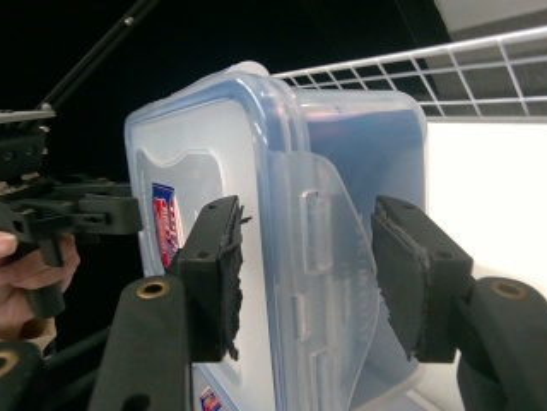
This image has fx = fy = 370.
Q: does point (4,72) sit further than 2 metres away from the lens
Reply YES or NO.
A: NO.
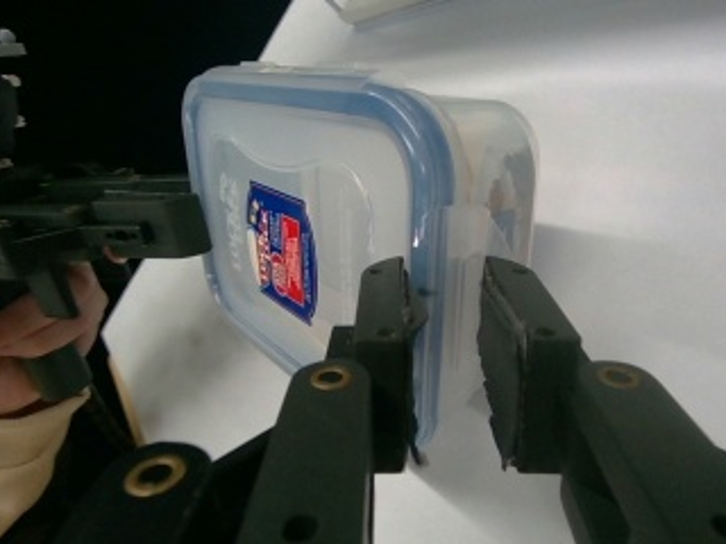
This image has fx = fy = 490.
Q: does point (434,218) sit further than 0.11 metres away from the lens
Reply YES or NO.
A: NO.
